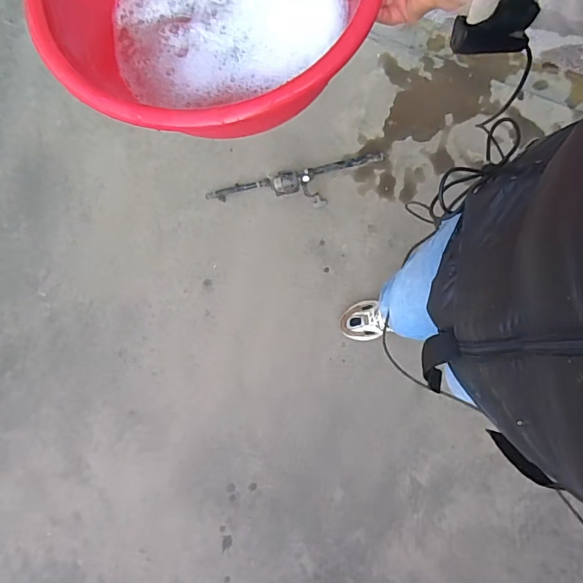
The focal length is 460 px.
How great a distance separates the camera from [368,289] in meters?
1.289

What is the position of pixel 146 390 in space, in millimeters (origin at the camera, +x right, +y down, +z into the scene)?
(-388, 256, 1327)

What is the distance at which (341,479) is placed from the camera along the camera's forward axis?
4.192 ft

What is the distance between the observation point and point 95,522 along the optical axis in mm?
1319

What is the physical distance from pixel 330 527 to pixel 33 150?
4.599 ft

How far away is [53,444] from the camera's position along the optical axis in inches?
53.21

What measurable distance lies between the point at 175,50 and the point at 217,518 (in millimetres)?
1172

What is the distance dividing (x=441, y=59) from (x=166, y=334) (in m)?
1.174

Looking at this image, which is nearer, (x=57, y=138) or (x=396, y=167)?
(x=396, y=167)

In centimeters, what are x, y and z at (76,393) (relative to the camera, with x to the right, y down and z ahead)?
(-58.2, 26.4, 135.1)

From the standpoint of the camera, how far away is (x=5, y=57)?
1.483 m

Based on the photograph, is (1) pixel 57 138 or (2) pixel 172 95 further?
(1) pixel 57 138

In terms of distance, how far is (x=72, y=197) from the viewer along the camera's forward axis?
4.589ft

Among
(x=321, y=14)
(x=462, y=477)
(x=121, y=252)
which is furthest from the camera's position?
(x=121, y=252)

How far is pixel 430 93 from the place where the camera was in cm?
132.8

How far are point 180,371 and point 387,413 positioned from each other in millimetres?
574

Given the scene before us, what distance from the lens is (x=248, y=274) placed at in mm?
1337

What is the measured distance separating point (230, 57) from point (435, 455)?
111.8cm

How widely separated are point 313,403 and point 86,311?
0.698 m

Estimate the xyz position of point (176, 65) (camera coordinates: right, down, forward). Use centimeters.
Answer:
(-13.5, -26.9, 51.6)

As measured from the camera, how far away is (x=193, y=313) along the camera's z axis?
134.1 centimetres

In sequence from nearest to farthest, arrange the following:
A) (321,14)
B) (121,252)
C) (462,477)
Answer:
(321,14)
(462,477)
(121,252)

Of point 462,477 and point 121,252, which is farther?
point 121,252
